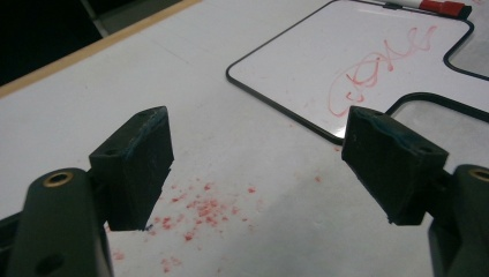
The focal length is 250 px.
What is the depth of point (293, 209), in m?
0.16
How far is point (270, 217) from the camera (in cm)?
15.7
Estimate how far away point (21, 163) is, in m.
0.23
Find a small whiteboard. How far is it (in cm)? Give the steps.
Location: (362, 54)
Opposite edges: (245, 91), (456, 47)
Size in pixels = sqrt((456 - 245)^2 + (91 - 47)^2) = 216 px
True size ≈ 19.3 cm
Depth = focal length * true size / size in pixels = 250 * 19.3 / 216 = 22.3 cm
